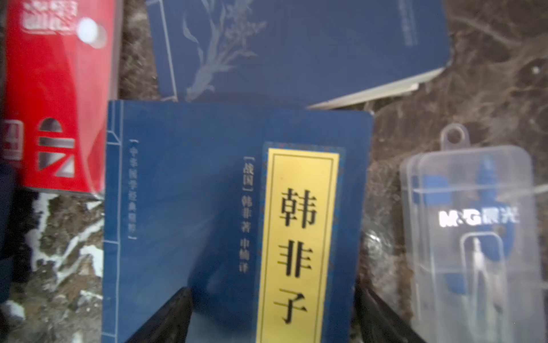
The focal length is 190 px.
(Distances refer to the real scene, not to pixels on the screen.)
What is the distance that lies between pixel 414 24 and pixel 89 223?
0.199 m

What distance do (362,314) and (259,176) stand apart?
0.073 meters

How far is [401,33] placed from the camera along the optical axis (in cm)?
8.1

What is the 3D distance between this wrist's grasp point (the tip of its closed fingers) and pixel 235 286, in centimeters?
1.9

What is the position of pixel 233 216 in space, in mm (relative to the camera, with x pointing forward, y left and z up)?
(86, 17, -18)

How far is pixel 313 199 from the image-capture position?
0.079 m

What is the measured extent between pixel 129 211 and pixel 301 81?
0.103 meters

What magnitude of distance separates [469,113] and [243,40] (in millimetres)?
116

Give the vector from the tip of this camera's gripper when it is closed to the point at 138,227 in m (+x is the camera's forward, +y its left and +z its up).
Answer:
(0.000, 0.067, 0.025)

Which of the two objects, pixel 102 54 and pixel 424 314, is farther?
pixel 102 54

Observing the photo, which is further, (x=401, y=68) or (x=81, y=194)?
(x=81, y=194)

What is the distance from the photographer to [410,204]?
95 millimetres

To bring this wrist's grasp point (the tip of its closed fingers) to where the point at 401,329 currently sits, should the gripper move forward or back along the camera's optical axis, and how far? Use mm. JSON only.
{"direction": "back", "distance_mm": 32}

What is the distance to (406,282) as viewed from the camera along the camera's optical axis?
0.097 meters

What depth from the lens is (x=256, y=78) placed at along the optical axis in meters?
0.093

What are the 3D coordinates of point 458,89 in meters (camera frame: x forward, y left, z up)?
(0.095, -0.092, 0.038)

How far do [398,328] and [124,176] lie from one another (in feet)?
0.425

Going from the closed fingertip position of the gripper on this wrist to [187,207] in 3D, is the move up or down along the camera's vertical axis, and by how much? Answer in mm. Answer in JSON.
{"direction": "up", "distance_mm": 35}

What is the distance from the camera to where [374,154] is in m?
0.099

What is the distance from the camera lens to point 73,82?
0.366 ft

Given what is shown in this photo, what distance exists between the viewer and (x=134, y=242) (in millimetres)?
96

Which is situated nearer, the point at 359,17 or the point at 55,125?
the point at 359,17

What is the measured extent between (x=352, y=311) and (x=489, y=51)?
0.451 feet

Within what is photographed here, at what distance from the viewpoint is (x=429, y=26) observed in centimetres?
7.9

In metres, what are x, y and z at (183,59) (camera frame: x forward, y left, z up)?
(0.100, 0.046, 0.055)
